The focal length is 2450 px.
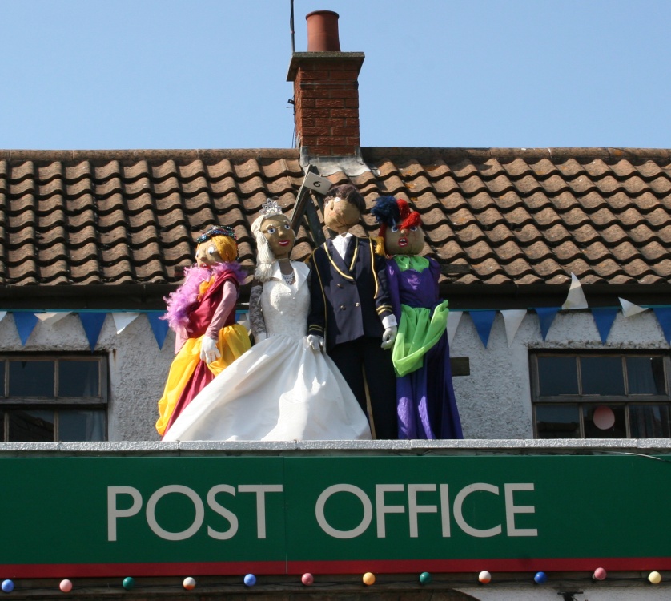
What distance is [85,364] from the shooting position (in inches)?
715

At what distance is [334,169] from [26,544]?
902 centimetres

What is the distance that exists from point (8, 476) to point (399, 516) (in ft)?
7.10

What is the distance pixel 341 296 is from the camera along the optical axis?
15.8m

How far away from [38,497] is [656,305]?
7.08 m

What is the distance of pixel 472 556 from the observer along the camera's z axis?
1355cm

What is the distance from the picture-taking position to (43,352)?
1803 cm

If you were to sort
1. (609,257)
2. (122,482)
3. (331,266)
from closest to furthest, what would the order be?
(122,482) → (331,266) → (609,257)

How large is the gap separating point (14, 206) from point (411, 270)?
488cm

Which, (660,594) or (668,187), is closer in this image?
(660,594)

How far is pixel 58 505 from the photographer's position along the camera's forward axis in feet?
43.0

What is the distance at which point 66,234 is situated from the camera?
19292mm

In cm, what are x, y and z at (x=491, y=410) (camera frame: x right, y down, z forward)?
(117, 82, 1837)

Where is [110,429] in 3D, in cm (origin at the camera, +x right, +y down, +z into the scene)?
(-163, 94, 1779)

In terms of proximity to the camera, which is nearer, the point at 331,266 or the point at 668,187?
the point at 331,266

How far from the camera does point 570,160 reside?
22.4 m

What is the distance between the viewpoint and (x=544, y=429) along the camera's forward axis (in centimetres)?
1844

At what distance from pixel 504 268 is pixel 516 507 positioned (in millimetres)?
5468

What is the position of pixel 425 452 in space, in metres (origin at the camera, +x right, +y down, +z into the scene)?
(0.51, 0.86, 13.89)

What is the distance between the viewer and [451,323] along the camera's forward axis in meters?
18.5

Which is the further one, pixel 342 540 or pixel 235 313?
pixel 235 313

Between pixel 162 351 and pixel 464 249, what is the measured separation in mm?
2737

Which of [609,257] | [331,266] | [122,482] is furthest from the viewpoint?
[609,257]
